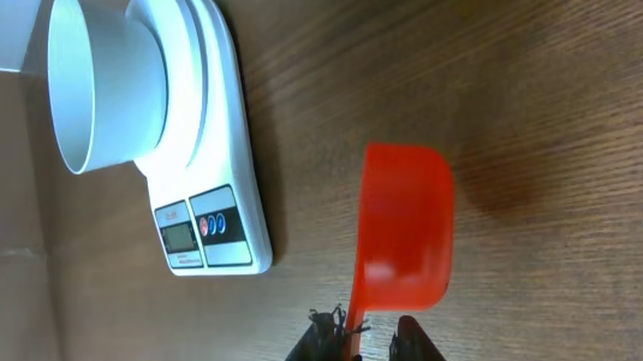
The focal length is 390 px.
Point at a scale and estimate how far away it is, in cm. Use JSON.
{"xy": [192, 160], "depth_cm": 28.3}
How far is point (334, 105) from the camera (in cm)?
21.6
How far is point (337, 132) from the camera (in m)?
0.216
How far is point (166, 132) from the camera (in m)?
0.273
